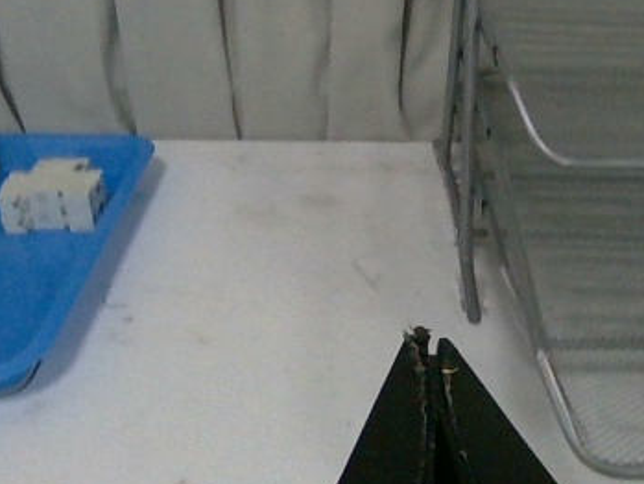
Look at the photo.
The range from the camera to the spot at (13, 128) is 71.8 cm.
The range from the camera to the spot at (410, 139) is 71.5 cm.
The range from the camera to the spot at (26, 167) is 69.5 cm.
